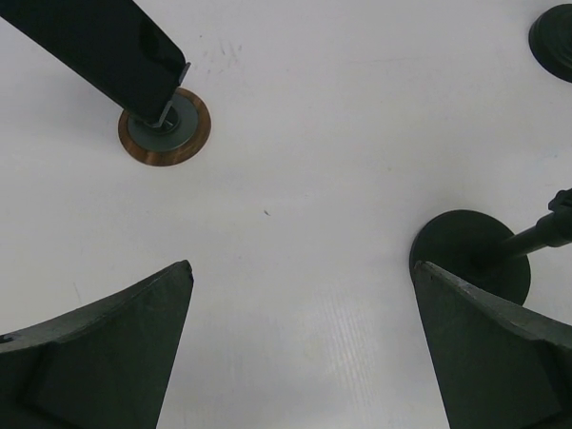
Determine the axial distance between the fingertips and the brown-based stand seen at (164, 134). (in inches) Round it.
approximately 9 in
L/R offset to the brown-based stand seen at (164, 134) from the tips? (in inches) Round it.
left by 6 in
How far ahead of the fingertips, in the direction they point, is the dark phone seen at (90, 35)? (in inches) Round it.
approximately 8 in
